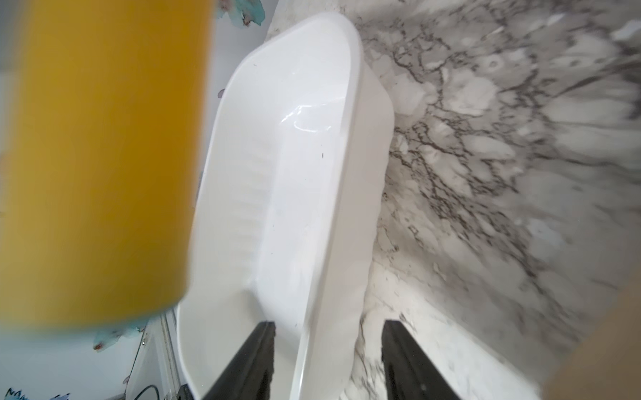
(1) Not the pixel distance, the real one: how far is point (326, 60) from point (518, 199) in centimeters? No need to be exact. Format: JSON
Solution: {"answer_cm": 15}
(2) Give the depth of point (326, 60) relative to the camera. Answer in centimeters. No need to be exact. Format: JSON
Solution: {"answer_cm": 18}
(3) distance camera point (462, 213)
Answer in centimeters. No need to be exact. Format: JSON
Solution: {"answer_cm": 13}
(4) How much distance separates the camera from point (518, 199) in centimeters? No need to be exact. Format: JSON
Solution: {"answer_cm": 11}
